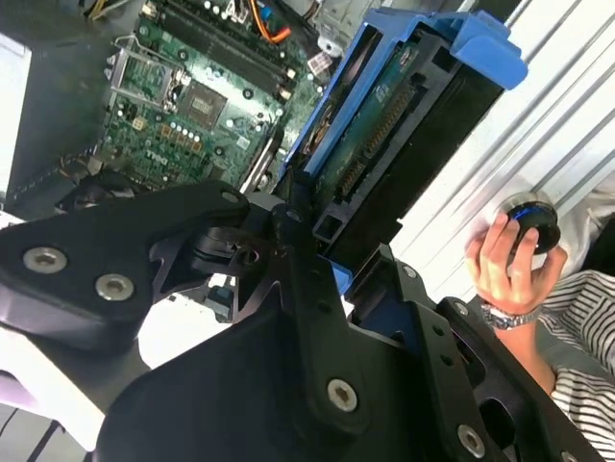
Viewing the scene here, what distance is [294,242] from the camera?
101 mm

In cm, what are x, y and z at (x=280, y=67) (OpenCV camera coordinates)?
(-2.5, -16.1, 37.9)

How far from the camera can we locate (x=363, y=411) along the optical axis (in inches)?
2.43

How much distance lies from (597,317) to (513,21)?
0.545m

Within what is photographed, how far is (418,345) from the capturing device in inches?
3.41

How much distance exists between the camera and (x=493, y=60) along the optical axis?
97 millimetres

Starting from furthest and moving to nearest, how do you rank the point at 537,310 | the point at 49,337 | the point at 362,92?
1. the point at 537,310
2. the point at 362,92
3. the point at 49,337

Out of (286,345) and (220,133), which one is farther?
(220,133)

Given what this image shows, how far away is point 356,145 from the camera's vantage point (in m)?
0.126

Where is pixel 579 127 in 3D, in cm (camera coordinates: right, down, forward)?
(30.7, -11.4, 42.2)

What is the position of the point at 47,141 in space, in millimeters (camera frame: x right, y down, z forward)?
(-235, -79, 344)

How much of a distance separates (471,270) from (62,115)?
19.34 inches

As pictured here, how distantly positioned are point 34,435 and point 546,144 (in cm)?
155.5

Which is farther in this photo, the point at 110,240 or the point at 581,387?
the point at 581,387

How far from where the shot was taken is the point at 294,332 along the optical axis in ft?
0.235

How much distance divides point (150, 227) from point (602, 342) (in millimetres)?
793

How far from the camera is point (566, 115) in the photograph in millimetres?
417

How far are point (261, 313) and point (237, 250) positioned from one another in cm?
2.8

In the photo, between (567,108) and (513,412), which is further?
(567,108)

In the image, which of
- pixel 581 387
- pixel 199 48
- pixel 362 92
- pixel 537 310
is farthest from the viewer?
pixel 581 387

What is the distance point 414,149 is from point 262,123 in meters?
0.329

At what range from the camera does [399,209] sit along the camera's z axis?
12.6 cm

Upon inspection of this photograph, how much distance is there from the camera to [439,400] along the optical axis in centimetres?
7.2
